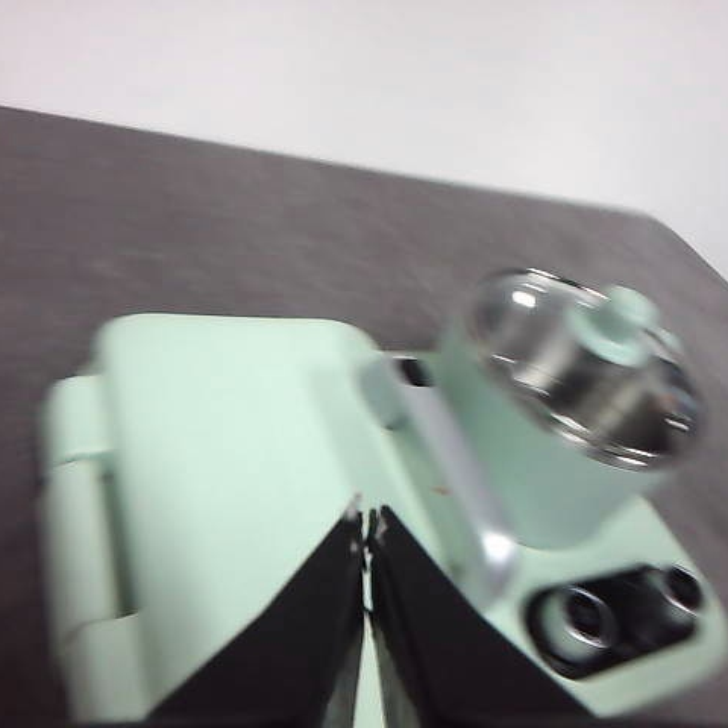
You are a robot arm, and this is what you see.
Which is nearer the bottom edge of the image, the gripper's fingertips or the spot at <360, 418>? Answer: The gripper's fingertips.
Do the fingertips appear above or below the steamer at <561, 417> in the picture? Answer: Below.
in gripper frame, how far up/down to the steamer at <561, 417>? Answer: 3.1 inches down.
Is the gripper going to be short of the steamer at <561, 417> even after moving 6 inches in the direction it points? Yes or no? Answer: Yes.
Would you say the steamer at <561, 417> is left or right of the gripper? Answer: Right.
